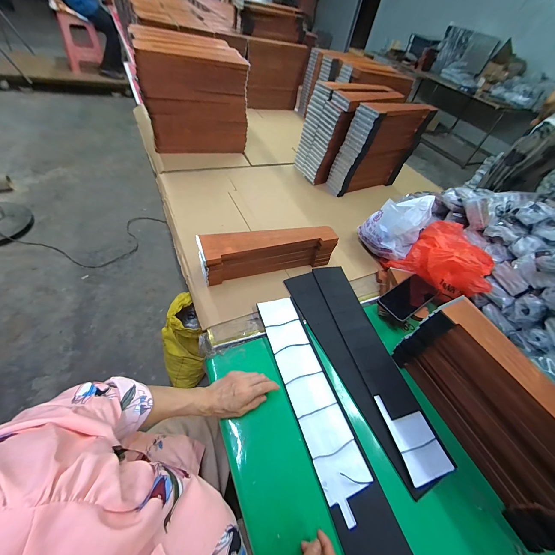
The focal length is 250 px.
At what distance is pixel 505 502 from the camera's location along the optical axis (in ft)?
1.382

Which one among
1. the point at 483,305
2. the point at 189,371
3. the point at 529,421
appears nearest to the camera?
the point at 529,421

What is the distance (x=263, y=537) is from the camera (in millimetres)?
359

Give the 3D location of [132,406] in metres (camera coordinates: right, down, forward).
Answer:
(-0.193, 0.172, 0.329)

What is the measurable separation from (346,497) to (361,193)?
3.341ft

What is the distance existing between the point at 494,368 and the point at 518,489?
207 mm

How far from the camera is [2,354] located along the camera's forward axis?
103.4 cm

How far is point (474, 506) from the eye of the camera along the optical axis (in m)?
0.415

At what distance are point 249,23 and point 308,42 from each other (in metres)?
0.350

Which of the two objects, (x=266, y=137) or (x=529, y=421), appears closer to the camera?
(x=529, y=421)

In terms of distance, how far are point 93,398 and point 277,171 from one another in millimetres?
976

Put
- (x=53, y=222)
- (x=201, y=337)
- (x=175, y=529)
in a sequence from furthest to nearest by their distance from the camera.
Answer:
(x=53, y=222), (x=201, y=337), (x=175, y=529)

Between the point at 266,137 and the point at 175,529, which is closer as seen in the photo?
the point at 175,529

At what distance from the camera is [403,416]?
1.615 ft

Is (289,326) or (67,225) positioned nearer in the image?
(289,326)

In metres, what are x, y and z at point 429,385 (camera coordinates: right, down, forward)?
(0.321, 0.228, 0.521)

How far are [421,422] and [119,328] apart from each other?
1.271 metres

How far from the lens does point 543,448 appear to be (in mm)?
360

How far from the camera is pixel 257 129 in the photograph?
1292 mm

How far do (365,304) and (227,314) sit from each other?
0.373 m

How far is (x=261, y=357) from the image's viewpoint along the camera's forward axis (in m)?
0.528

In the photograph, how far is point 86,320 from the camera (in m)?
1.200

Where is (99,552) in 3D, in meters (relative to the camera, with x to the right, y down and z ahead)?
(-0.087, 0.135, 0.121)
